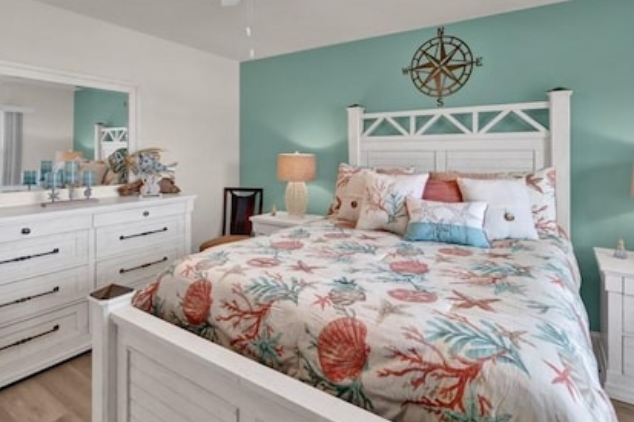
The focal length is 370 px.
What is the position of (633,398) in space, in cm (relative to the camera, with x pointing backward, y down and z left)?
(-213, 98, -169)

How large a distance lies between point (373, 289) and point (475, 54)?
2.36 metres

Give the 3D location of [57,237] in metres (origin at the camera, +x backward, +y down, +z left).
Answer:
(-2.35, 0.15, 1.67)

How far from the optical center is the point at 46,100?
2569 mm

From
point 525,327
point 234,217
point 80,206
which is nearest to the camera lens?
point 525,327

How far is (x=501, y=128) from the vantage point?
2786 mm

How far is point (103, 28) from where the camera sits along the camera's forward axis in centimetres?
280

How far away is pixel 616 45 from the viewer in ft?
7.67

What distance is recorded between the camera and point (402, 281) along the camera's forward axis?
1.42m

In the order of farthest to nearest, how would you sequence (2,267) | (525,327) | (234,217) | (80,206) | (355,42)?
1. (234,217)
2. (355,42)
3. (80,206)
4. (2,267)
5. (525,327)

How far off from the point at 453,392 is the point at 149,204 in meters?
2.60

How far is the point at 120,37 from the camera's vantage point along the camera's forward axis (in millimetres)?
2921

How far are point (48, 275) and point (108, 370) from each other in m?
1.20

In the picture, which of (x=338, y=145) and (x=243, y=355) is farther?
(x=338, y=145)

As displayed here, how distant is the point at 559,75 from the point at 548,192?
2.97 feet

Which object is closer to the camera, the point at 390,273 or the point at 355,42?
the point at 390,273

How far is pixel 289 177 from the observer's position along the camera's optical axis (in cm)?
331

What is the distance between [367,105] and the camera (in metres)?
3.33

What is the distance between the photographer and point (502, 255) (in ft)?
5.96

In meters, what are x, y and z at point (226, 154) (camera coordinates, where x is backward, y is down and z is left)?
(-4.11, -0.67, 1.04)

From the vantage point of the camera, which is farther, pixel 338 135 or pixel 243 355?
pixel 338 135

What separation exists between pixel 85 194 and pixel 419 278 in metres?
2.63

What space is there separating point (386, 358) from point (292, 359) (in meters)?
0.31
